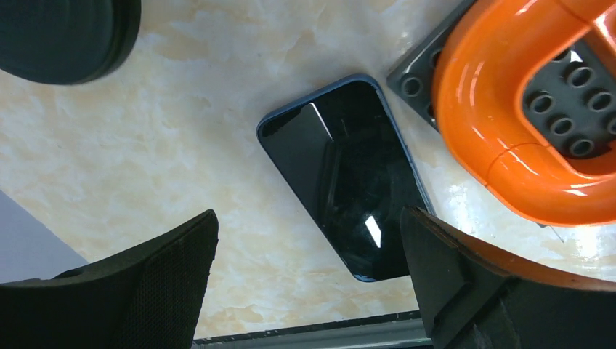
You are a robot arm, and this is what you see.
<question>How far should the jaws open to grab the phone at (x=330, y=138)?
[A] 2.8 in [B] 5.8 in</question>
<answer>A</answer>
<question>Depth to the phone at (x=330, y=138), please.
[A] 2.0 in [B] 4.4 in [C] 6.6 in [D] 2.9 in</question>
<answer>C</answer>
